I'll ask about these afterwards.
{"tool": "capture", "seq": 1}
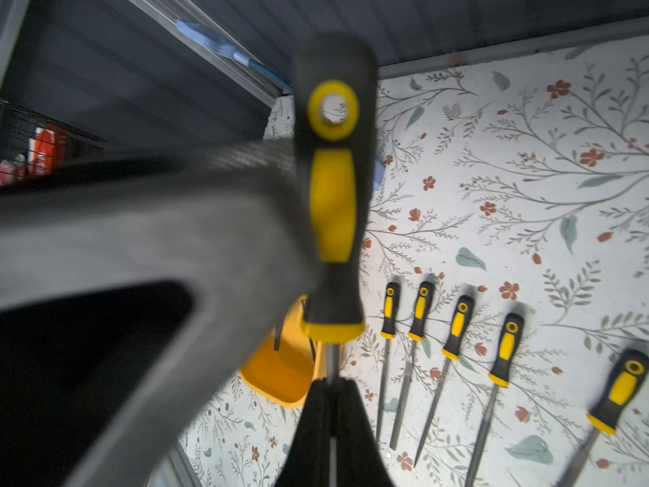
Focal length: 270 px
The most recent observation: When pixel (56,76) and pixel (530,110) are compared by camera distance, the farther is pixel (56,76).
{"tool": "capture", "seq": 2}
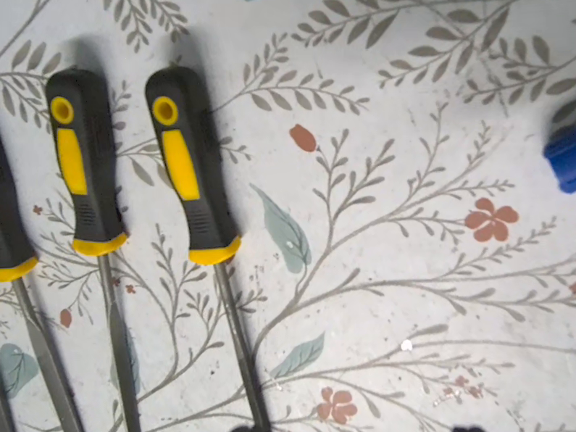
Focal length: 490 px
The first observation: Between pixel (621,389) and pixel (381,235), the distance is 25.5 cm.
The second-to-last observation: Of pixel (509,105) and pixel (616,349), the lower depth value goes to pixel (616,349).
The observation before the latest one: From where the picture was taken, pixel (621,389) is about 19.9 cm away.
